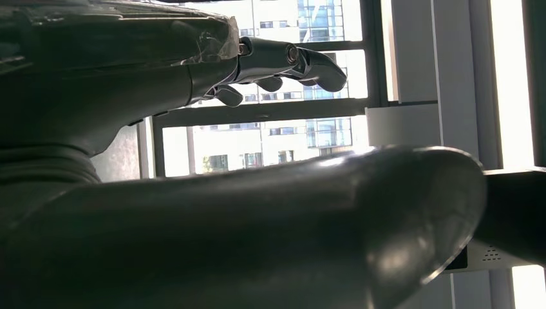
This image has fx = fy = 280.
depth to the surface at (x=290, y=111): 2.03 m
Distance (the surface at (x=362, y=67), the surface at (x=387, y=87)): 0.23 m
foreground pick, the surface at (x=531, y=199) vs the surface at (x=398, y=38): The surface at (x=531, y=199)
